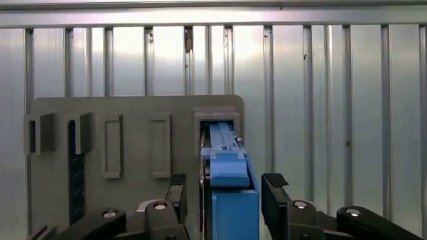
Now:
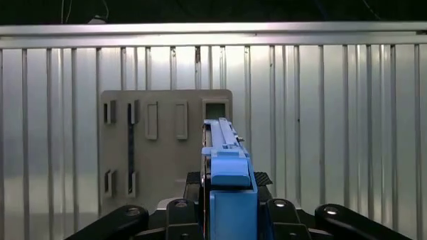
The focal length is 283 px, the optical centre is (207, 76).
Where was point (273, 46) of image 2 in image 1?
[308, 26]
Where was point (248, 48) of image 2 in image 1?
[269, 30]
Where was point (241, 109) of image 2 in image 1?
[258, 128]
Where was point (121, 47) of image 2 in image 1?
[66, 29]
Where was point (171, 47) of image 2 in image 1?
[146, 27]
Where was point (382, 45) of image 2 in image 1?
out of view
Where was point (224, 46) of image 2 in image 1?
[231, 26]
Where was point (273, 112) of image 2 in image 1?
[309, 132]
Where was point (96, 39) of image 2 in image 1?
[27, 15]
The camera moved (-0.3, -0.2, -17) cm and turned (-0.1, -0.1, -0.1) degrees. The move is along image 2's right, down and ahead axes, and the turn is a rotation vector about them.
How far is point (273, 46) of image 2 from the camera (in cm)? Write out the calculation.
Match in image 1: (308, 26)
Lens distortion: small
Without the rotation = (308, 26) rotated by (0.1, 0.1, 0.1) degrees = (309, 26)
Shift in x = 309 - 273 = 36 px
Pixels from centre = 309 - 207 = 102 px
Depth = (focal length * move right - pixels from centre * move ahead) / shift = (283 * (-0.3) - 102 * (-17)) / 36 = (-84.9 - (-1734)) / 36 = 1649.1 / 36 = 45.8 cm
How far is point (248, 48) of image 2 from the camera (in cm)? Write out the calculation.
Match in image 1: (269, 30)
Lens distortion: small
Without the rotation = (269, 30) rotated by (0.1, 0.1, 0.1) degrees = (270, 30)
Shift in x = 270 - 248 = 22 px
Pixels from centre = 270 - 207 = 63 px
Depth = (focal length * move right - pixels from centre * move ahead) / shift = (283 * (-0.3) - 63 * (-17)) / 22 = (-84.9 - (-1071)) / 22 = 986.1 / 22 = 44.8 cm
